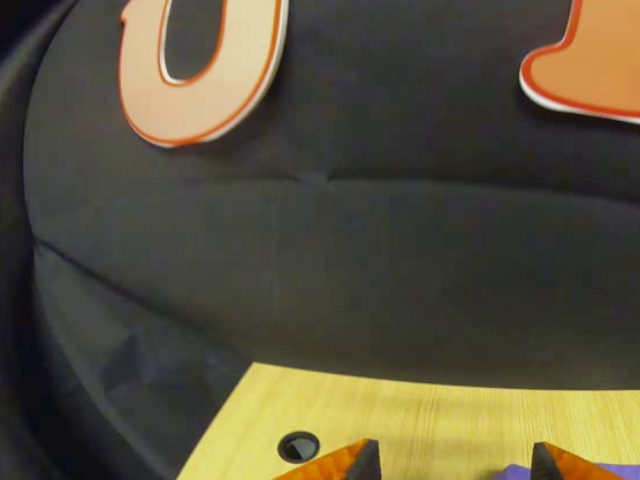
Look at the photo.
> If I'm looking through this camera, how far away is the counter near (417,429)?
40.5cm
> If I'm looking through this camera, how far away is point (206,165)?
40.9cm
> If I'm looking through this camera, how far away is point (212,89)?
36.1cm
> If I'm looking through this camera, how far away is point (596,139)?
22.8cm
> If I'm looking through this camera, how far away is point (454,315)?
38.2cm
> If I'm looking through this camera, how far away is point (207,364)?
64.1cm
